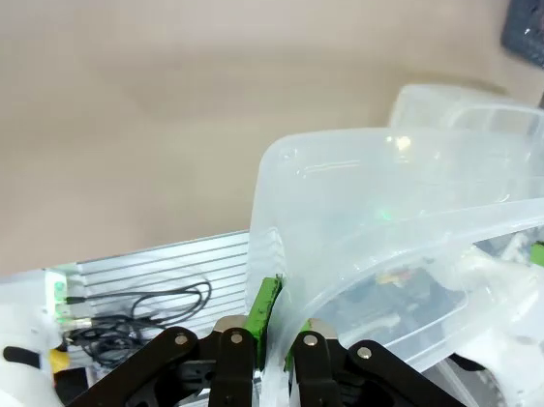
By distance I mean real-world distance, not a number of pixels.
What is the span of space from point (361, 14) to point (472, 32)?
0.21 meters

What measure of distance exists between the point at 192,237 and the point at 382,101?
287 mm

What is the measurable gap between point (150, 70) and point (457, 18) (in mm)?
384

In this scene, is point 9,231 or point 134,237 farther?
point 134,237

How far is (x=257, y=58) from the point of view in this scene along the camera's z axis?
309mm

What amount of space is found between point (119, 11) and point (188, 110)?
0.11m

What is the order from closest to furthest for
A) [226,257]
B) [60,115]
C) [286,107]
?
1. [60,115]
2. [286,107]
3. [226,257]

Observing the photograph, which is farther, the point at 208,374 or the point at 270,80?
the point at 270,80

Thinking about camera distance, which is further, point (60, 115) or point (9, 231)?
point (9, 231)

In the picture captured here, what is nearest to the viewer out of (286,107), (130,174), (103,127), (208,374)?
(208,374)

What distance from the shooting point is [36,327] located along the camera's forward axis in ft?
1.31

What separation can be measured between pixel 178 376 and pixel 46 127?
261 mm

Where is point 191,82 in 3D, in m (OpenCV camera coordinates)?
(-0.072, -0.109, 0.297)

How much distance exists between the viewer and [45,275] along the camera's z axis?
472 millimetres

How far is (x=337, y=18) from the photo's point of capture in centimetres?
31.6

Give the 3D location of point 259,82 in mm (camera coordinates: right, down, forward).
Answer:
(-11, -117, 327)

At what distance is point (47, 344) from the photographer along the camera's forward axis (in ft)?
1.36

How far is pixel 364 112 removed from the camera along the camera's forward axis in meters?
0.41

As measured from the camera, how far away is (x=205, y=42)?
0.28 metres

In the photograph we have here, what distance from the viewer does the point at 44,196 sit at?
0.29 metres

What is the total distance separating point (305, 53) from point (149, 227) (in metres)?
0.25

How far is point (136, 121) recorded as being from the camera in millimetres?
296

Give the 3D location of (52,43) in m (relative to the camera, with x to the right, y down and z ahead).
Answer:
(-0.172, -0.128, 0.219)
